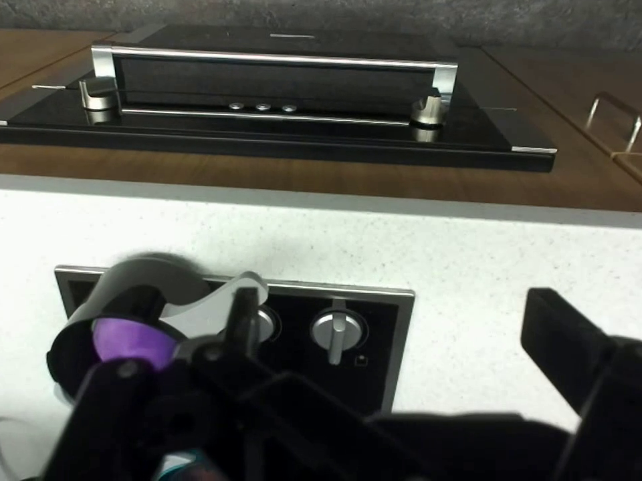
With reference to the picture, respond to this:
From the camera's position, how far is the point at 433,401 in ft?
1.556

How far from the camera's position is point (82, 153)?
483 mm

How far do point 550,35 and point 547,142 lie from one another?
30.68 inches

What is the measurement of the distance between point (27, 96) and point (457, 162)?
1.611ft

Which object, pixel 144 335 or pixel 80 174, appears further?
pixel 80 174

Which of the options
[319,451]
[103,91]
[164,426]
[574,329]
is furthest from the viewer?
[103,91]

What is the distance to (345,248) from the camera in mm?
385

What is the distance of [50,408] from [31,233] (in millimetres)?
224

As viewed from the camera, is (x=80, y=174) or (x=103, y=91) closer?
(x=80, y=174)

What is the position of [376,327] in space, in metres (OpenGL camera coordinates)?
(0.047, -0.074, -0.419)

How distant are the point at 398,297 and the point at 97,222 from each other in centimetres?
24.7

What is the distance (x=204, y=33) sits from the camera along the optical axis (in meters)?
0.827

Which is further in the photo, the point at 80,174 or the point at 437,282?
the point at 80,174

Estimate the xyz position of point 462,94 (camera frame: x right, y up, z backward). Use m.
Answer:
(0.178, 0.185, -0.634)

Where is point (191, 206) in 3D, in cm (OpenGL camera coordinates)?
(-9.9, 2.6, -37.0)

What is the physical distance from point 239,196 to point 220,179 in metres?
0.079

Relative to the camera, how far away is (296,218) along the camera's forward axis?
372 millimetres

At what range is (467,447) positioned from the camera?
0.089m

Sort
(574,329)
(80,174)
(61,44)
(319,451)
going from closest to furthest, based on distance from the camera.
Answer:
(319,451)
(574,329)
(80,174)
(61,44)

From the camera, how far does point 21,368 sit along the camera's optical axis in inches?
18.62

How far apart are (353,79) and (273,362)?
0.369 metres

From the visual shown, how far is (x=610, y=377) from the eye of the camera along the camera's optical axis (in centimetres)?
10.2

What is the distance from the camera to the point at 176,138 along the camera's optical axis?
49.7cm
